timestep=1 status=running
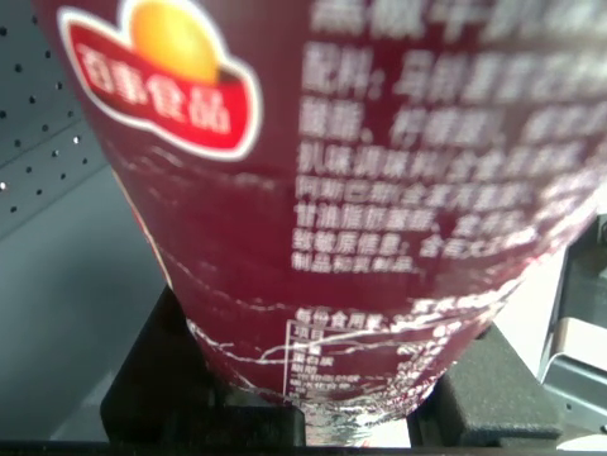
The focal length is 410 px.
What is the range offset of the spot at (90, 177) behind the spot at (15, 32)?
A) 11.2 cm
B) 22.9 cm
A

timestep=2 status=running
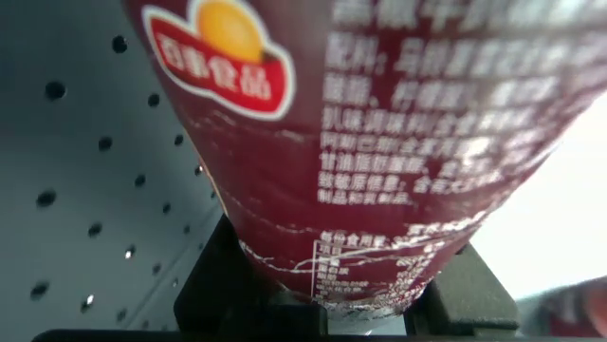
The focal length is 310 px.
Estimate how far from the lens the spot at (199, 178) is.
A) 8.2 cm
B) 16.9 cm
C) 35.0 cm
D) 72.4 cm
B

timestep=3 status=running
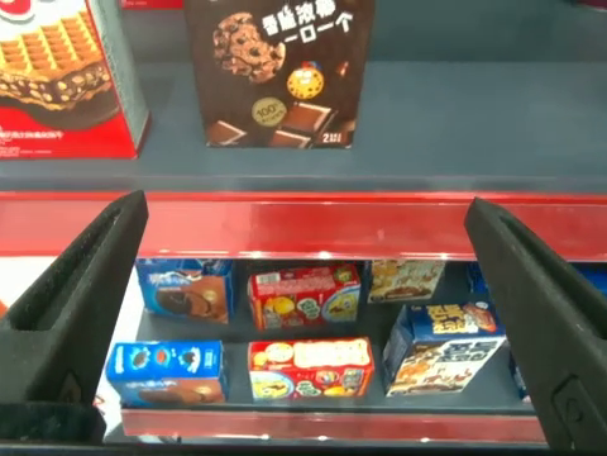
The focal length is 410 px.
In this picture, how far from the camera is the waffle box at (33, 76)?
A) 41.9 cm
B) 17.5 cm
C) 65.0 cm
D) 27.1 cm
B

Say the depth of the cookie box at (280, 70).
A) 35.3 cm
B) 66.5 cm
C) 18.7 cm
C

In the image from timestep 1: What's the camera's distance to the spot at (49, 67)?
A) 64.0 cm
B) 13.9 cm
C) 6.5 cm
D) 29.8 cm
D

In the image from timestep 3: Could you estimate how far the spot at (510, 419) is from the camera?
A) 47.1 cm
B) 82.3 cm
A

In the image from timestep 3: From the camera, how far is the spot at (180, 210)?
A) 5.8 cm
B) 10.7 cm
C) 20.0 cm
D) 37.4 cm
C

